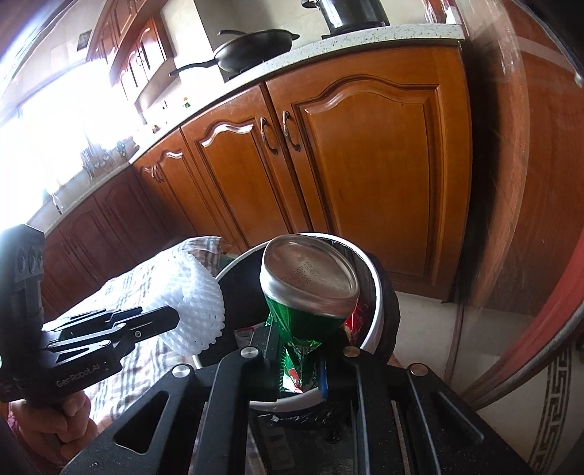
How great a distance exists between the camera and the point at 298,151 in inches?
21.05

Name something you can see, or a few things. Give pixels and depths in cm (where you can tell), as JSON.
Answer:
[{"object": "foam net", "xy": [193, 306]}, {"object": "crushed green soda can", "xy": [310, 292], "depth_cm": 8.3}, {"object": "black pan", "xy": [256, 48]}]

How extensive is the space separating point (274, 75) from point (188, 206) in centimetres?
86.2

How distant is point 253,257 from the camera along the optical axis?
28.6 cm

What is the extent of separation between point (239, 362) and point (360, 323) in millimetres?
183

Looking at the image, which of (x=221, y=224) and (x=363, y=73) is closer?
(x=363, y=73)

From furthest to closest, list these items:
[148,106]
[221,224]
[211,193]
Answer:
[148,106] > [221,224] > [211,193]

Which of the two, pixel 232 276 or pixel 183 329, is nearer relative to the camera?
pixel 183 329

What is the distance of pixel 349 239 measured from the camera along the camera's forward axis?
0.66 meters

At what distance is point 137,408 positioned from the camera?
4.4cm

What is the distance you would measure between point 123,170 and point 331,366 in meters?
1.74

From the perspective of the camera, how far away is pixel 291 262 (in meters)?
0.09

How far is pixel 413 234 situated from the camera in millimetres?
523

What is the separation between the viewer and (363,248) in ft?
2.15

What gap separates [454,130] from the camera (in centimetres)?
30.1

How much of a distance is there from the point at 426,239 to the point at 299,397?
0.52m

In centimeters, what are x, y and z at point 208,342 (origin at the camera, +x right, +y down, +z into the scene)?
(-7.0, 7.3, 15.9)

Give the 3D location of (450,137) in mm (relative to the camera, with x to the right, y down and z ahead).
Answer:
(297, -217, 316)
